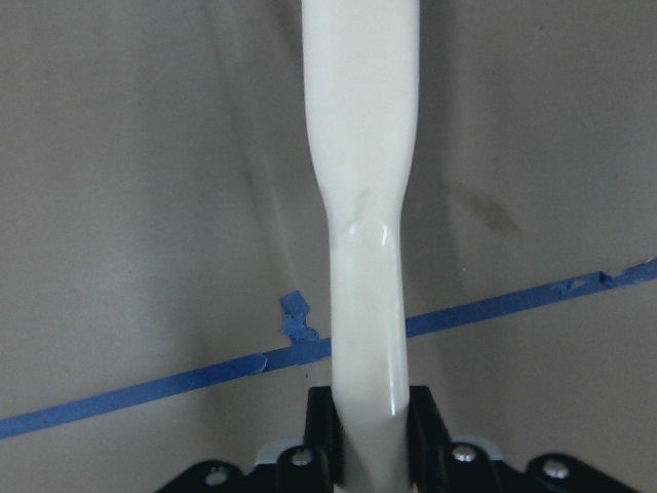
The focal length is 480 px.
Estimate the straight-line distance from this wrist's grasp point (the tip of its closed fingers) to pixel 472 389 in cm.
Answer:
9.9

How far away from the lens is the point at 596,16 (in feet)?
0.758

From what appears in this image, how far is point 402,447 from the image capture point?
5.57 inches

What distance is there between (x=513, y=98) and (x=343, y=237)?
0.461 ft

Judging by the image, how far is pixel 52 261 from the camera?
0.242m

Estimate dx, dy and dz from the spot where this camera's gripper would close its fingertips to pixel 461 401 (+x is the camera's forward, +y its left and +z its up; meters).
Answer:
(0.079, -0.053, -0.019)

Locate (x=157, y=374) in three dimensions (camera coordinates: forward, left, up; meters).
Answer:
(0.242, 0.088, -0.064)

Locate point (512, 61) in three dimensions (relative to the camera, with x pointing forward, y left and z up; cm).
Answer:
(23.3, -8.9, 9.2)

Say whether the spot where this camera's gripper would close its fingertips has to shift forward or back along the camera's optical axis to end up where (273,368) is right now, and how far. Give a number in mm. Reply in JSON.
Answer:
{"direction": "forward", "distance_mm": 80}

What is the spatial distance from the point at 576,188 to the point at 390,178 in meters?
0.131

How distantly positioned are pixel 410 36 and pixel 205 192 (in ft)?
0.419

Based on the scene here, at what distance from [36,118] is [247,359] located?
162 mm

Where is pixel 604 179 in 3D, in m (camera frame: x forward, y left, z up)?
(0.234, -0.134, 0.034)

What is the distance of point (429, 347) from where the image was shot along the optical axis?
9.40 inches

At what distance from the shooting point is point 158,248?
9.45 inches

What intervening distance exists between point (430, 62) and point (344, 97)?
104mm

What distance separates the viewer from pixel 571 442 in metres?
0.239

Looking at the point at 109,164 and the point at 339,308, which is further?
the point at 109,164

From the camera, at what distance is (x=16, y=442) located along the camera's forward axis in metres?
0.246

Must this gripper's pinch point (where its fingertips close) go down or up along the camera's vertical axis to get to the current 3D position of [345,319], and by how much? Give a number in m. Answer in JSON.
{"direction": "up", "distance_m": 0.036}

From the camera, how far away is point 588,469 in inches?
4.15

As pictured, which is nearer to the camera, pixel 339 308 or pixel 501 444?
pixel 339 308

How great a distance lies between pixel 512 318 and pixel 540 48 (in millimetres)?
133

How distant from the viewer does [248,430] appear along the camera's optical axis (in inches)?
9.54
